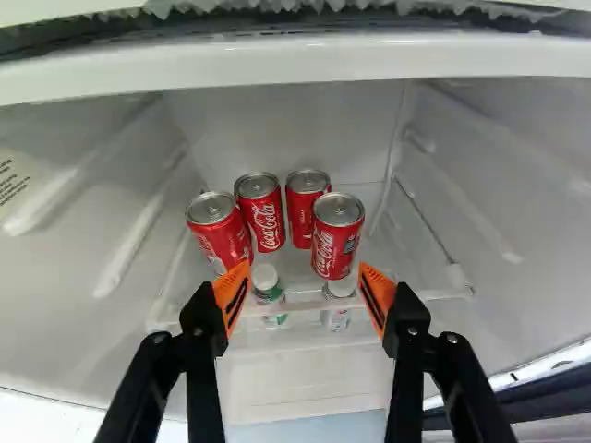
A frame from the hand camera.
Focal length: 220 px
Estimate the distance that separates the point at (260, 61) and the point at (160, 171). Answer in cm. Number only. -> 26.7
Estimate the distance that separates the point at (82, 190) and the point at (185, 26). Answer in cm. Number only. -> 17.7
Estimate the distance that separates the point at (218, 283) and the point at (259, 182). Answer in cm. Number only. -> 15.3
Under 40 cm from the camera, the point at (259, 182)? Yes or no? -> yes
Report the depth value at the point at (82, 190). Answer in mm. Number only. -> 183
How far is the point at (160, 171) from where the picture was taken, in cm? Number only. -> 29.6
